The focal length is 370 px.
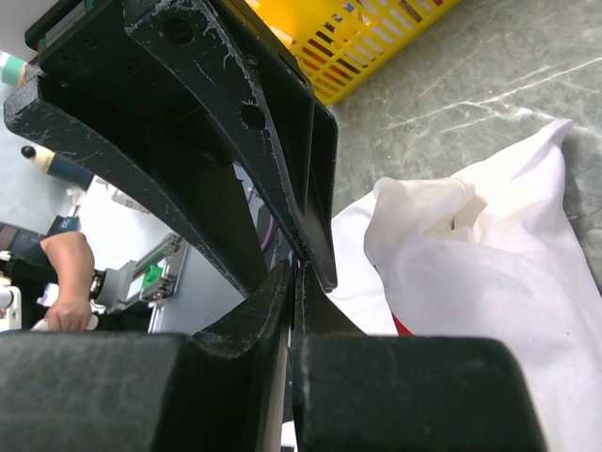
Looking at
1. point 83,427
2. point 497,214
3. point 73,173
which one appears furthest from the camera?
point 73,173

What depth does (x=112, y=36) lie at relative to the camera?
10.9cm

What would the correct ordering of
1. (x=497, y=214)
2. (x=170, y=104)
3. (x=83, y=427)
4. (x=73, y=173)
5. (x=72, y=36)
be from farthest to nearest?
1. (x=73, y=173)
2. (x=497, y=214)
3. (x=170, y=104)
4. (x=72, y=36)
5. (x=83, y=427)

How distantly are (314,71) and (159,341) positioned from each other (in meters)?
0.535

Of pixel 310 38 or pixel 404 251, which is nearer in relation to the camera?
pixel 404 251

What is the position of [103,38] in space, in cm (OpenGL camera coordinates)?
(-6.0, 5.5, -10.8)

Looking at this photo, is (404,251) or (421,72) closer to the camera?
(404,251)

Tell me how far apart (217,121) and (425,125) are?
1.128 feet

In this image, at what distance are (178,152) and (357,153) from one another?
364mm

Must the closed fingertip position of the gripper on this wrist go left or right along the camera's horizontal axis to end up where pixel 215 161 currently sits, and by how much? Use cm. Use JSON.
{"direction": "left", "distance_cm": 4.0}

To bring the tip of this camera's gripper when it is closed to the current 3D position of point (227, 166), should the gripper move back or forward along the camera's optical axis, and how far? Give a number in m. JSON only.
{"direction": "forward", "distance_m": 0.039}

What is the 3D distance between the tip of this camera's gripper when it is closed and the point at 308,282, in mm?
34

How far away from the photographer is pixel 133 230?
1383 mm

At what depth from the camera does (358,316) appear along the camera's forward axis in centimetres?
38.6

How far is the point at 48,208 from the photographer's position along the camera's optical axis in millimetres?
2369

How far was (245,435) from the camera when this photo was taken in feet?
0.206

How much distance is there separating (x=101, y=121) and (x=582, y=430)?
0.729 feet

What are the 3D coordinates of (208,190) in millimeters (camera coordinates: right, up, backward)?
(-45, 15, -167)

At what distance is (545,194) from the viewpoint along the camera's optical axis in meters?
0.233

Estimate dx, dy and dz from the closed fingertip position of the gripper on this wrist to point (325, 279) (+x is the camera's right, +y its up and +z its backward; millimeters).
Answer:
(13, -4, -4)

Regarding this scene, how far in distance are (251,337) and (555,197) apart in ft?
0.766

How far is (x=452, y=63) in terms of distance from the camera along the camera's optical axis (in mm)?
417

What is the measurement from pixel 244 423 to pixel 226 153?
0.142 metres

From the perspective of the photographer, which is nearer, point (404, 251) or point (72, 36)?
point (72, 36)

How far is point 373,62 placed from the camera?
514 millimetres

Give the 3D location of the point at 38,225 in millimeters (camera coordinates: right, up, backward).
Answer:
(-1697, -8, -2301)

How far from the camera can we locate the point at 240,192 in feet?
0.623
